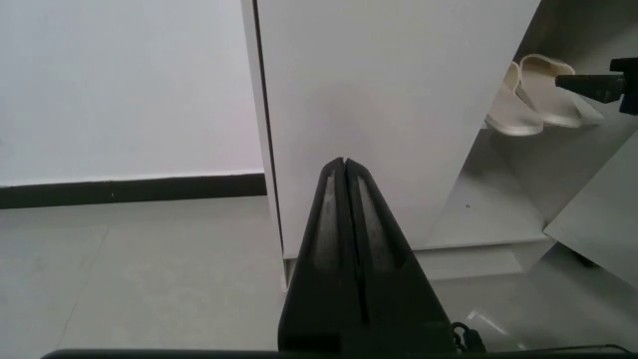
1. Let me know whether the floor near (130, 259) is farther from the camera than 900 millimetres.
No.
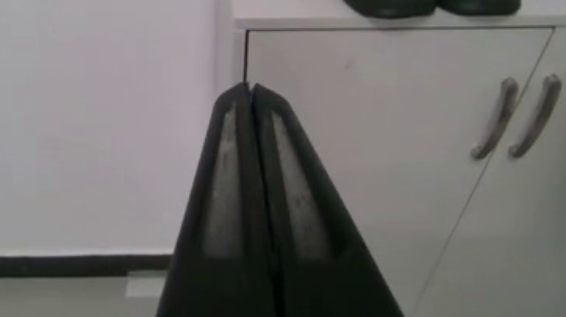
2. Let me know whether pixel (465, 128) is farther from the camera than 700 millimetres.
No.
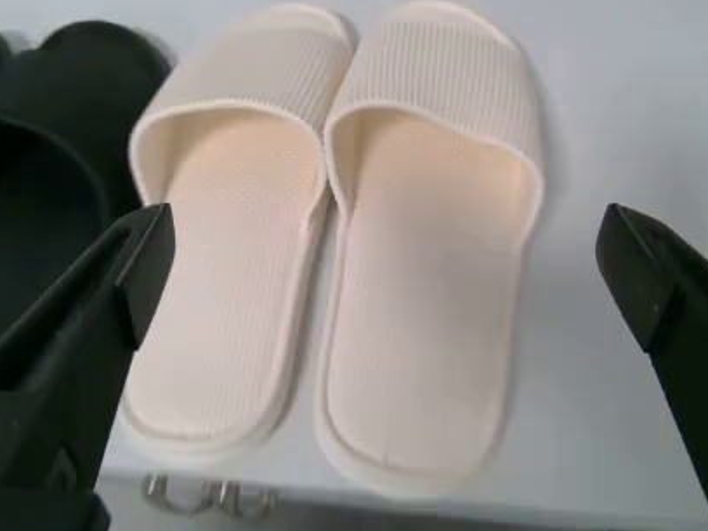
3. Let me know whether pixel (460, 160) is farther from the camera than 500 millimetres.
No.
